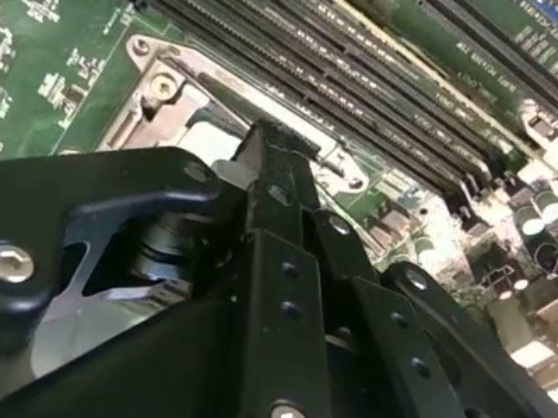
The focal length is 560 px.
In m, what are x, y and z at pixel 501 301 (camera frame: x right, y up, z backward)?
(0.099, -0.041, -0.257)

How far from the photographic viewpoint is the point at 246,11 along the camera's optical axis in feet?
0.550

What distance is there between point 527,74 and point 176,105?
0.112 m

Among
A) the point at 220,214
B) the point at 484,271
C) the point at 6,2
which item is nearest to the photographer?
the point at 220,214

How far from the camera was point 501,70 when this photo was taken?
0.591 ft

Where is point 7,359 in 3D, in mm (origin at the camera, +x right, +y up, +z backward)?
(-34, -19, -68)

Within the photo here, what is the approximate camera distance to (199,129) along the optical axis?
189 mm

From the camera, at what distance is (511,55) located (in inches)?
6.81

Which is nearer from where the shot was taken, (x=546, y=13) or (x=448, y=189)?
(x=546, y=13)

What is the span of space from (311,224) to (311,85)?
3.06 inches

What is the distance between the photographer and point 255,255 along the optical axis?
92 millimetres

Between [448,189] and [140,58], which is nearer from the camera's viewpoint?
[140,58]

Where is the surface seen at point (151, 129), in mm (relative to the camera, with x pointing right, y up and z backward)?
(-44, 28, -190)

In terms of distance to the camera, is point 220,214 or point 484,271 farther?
point 484,271

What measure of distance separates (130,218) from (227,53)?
0.307 feet

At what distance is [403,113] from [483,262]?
83 millimetres

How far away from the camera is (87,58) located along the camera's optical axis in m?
0.179

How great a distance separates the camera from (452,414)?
7.9 centimetres

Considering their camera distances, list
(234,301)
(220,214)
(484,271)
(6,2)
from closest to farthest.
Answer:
(234,301)
(220,214)
(6,2)
(484,271)

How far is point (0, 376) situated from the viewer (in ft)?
0.216

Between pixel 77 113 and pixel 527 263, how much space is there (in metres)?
0.193

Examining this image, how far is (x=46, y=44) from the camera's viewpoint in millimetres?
175
